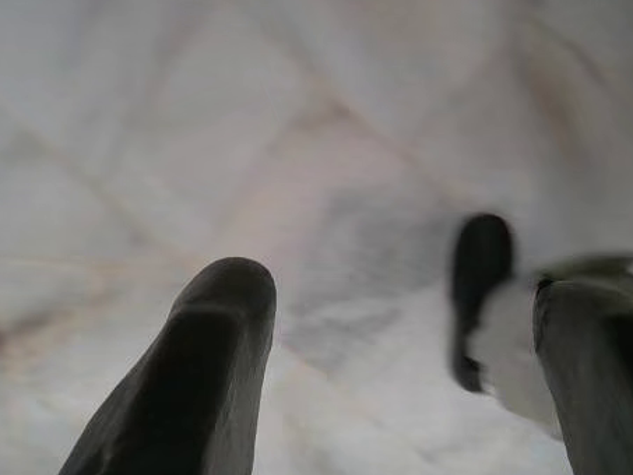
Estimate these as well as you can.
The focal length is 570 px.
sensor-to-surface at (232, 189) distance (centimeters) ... 66.9
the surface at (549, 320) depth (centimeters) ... 9.6
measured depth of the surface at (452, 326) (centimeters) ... 66.3
